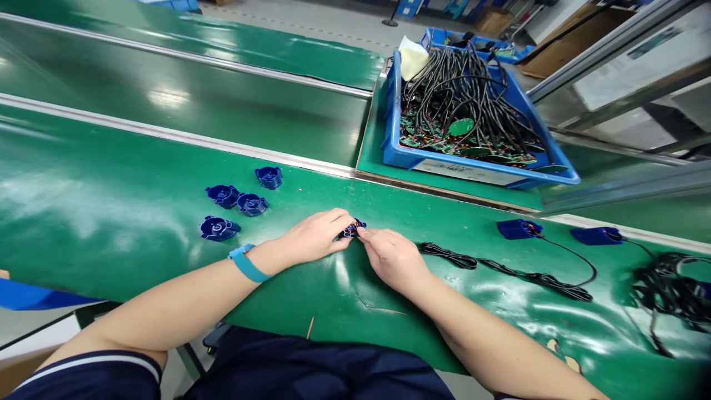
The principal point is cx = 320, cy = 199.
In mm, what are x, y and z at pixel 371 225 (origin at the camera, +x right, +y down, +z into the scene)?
(106, 71, 364)

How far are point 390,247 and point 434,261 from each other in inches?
6.68

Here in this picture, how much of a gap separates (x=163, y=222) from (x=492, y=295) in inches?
25.64

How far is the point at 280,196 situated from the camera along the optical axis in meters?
0.38

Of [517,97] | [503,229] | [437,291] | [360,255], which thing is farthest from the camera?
[517,97]

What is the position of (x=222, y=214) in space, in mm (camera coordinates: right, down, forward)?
(-198, 39, 351)

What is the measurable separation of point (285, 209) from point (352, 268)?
0.20m

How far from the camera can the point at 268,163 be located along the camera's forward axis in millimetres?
416

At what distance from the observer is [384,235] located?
0.877 feet

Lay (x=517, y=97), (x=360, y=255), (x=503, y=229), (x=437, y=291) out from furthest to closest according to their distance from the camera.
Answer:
(x=517, y=97) → (x=503, y=229) → (x=360, y=255) → (x=437, y=291)

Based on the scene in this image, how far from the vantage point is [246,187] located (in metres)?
0.38

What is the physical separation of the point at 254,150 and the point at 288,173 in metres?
0.12

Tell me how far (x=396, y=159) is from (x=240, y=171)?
34.4 cm

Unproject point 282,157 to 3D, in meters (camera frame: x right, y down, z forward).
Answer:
(-0.093, -0.138, 0.425)

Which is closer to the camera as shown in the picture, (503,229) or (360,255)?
(360,255)

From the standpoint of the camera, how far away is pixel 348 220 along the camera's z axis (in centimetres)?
28.0

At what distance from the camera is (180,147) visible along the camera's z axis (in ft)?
1.34

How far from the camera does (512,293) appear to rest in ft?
1.11

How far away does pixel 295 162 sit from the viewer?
1.389ft

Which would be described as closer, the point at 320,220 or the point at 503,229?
the point at 320,220

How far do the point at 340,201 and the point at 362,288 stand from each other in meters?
0.22

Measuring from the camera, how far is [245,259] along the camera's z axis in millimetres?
251

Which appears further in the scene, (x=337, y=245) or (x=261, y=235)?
(x=261, y=235)
